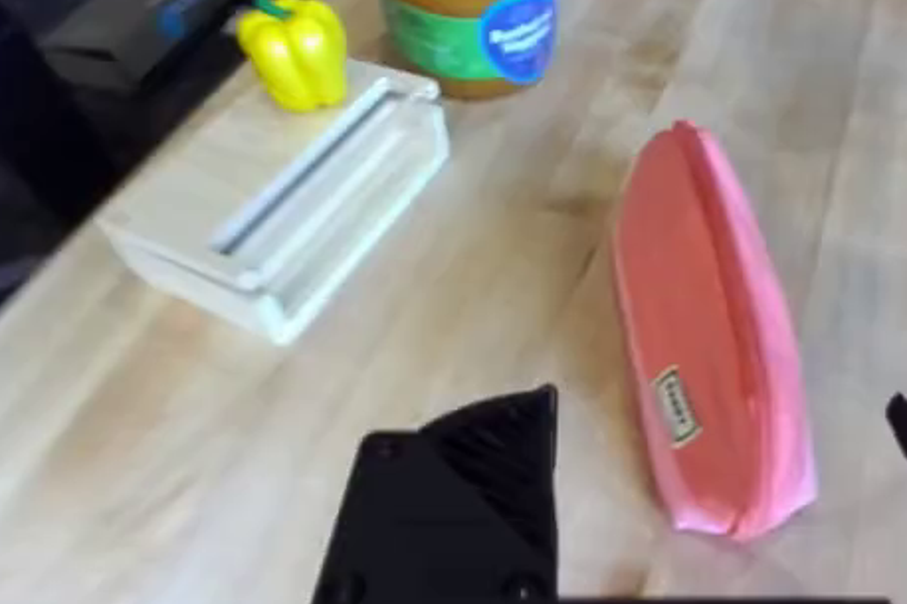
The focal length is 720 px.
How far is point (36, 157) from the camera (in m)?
1.381
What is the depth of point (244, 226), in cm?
39.7
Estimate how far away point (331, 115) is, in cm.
43.2
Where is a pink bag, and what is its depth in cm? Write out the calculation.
Position in the image: (711, 345)
Edge pixels: (671, 129), (748, 538)
Span in the image = sqrt((748 - 671)^2 + (538 - 129)^2) = 416 px
Real span: about 19.9 cm
Distance = focal length * real span / span in the image = 720 * 19.9 / 416 = 34.4 cm
